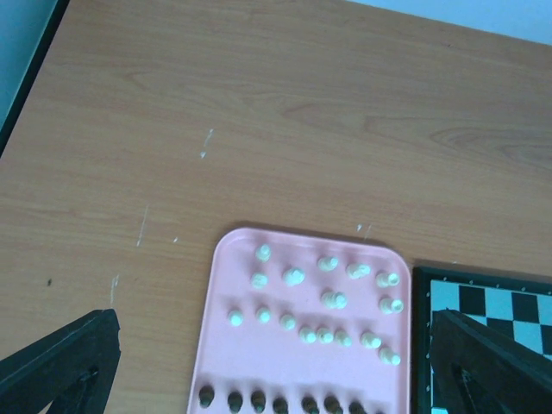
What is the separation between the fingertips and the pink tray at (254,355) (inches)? Roughly 11.0 inches.
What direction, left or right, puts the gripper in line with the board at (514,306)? Hmm, right.
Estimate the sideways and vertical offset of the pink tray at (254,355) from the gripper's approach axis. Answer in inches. It's 0.8 inches to the left and 8.4 inches down in the gripper's frame.
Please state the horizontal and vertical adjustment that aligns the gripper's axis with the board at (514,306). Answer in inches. The sideways and vertical offset from the gripper's axis to the board at (514,306) is 10.7 inches to the right and 7.4 inches down.
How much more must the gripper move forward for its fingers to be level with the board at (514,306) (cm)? 22.5 centimetres in the pointing direction.
